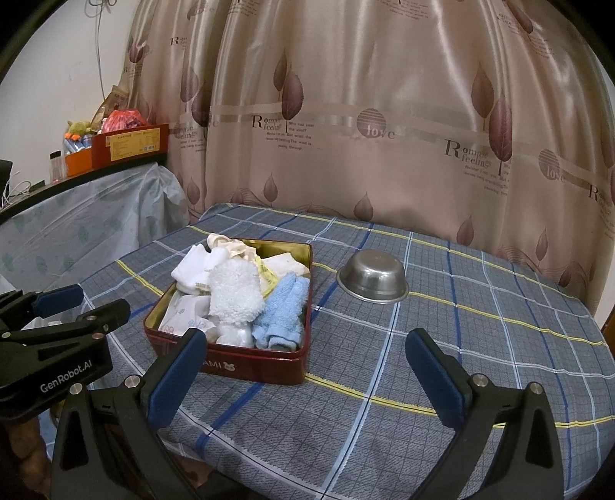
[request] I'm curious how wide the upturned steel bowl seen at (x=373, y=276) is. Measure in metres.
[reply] 0.118 metres
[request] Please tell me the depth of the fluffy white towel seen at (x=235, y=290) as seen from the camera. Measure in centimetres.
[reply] 24.1 centimetres
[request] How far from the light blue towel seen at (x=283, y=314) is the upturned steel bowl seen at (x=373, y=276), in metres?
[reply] 0.173 metres
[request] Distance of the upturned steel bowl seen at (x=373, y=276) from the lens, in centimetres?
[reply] 35.3 centimetres
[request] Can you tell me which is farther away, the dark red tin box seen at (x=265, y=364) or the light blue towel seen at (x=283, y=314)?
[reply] the light blue towel
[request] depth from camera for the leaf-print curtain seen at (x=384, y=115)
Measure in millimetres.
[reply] 469 millimetres
